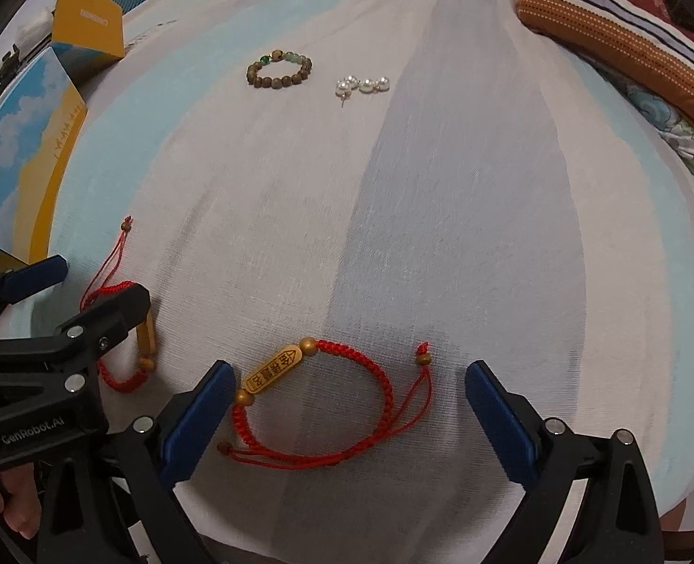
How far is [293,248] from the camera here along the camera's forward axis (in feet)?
0.450

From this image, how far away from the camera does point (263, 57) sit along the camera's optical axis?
190 mm

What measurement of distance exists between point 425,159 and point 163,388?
7.49 inches

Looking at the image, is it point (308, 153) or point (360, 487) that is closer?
point (360, 487)

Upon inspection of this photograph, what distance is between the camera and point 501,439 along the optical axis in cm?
7.2

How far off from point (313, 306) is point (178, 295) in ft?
0.230

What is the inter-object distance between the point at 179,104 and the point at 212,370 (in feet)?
0.711

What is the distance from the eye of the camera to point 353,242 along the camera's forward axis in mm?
139

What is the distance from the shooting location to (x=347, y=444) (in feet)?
0.357

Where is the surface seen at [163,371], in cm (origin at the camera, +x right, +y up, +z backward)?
(-8.9, -4.3, -11.5)

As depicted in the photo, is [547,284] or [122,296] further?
[547,284]

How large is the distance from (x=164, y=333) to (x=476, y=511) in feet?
0.587

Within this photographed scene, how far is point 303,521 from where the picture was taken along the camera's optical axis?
3.77 inches

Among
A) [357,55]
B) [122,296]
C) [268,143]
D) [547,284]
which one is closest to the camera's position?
[122,296]

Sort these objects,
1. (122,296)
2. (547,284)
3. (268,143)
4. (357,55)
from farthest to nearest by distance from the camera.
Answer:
(357,55)
(268,143)
(547,284)
(122,296)

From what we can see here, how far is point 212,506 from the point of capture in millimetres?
94

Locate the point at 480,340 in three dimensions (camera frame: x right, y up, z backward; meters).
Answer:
(0.064, -0.028, -0.125)

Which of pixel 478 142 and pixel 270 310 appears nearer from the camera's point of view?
pixel 270 310

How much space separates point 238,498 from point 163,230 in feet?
0.476

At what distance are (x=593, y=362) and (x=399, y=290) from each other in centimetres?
13.1

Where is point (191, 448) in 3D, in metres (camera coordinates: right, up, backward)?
(-0.047, -0.050, -0.067)

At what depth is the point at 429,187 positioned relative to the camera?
152 millimetres

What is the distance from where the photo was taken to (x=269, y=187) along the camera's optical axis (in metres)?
0.148
